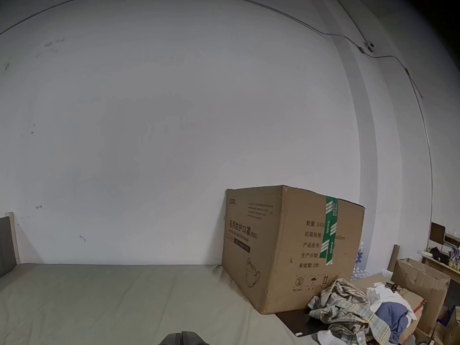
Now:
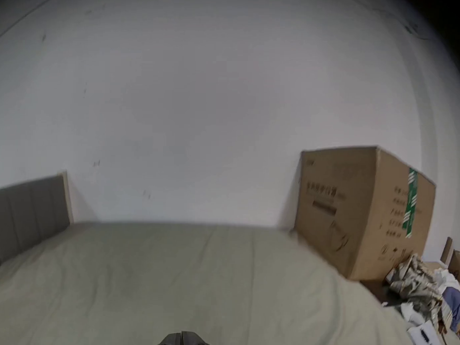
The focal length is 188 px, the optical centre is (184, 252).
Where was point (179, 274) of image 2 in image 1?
[97, 318]
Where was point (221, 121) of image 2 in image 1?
[148, 167]
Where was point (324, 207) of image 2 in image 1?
[242, 245]
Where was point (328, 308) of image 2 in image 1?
[227, 344]
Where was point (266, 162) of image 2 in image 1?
[191, 204]
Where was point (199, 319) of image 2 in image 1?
out of view
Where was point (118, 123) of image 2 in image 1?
[58, 169]
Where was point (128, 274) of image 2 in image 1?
[57, 318]
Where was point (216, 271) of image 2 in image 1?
[130, 314]
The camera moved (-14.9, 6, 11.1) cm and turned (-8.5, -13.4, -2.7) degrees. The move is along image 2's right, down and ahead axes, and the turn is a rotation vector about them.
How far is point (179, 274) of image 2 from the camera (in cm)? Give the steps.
In image 1: (97, 318)
Lens distortion: too large to triangulate
Depth ≈ 57.4 cm
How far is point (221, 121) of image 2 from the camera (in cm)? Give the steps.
In image 1: (148, 167)
Lens distortion: too large to triangulate
Depth ≈ 86.7 cm
